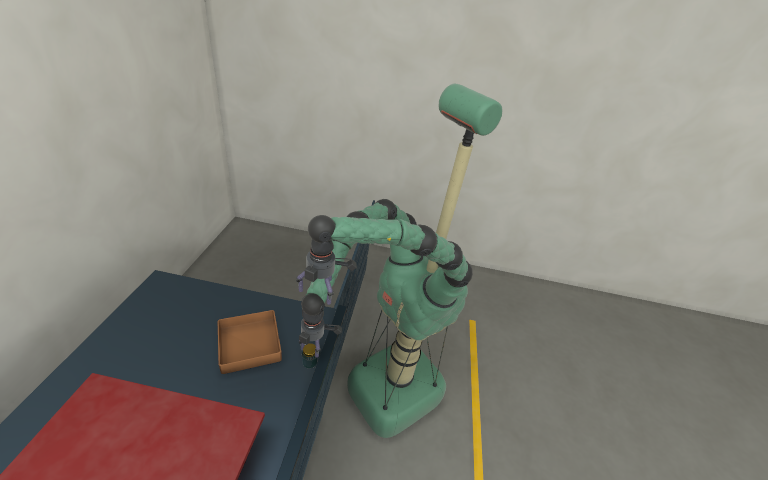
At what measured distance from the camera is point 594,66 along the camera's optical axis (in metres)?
2.38

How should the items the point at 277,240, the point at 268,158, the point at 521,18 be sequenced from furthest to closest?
the point at 277,240 → the point at 268,158 → the point at 521,18

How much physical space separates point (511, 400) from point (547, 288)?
4.252 ft

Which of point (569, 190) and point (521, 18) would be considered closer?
point (521, 18)

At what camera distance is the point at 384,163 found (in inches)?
118.69

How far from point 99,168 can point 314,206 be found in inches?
65.85

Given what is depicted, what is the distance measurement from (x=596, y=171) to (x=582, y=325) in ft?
4.12

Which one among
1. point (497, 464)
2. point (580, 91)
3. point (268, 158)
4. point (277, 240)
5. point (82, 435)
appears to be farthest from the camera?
point (277, 240)

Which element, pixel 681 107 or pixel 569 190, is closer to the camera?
pixel 681 107

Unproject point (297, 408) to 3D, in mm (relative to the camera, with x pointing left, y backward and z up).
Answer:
(304, -1293, -593)

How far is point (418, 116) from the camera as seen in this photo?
2746 millimetres

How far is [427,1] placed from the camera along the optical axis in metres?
2.31

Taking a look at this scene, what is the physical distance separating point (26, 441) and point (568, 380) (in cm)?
283.8

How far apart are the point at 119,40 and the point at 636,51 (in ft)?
9.79

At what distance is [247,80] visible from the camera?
2794 millimetres

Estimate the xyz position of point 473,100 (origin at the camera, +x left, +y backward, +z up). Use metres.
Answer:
(-0.288, -1.184, 0.450)

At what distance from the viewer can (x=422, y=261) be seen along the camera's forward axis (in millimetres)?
1730

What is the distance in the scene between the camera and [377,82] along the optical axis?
2.65 meters

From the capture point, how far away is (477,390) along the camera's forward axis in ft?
8.00

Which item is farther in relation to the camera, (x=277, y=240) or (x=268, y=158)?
(x=277, y=240)

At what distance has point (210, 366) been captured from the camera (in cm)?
137.5

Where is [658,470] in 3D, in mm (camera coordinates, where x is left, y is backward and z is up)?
(-1630, -2182, -1369)

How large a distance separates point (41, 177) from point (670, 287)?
4.46 metres
